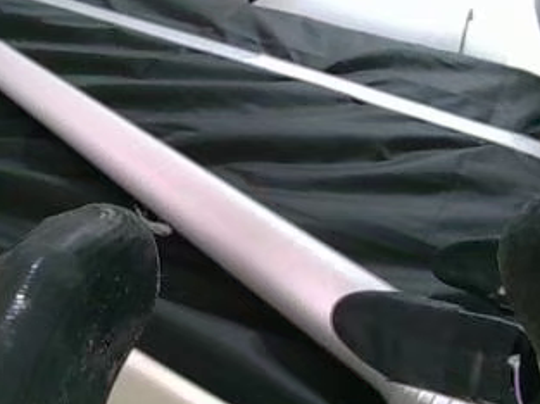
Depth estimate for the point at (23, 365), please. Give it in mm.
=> 62
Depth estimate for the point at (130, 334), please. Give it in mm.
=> 94
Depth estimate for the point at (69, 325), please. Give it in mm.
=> 70
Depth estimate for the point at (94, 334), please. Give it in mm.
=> 77
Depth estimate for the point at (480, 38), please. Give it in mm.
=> 1137
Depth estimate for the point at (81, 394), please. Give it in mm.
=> 73
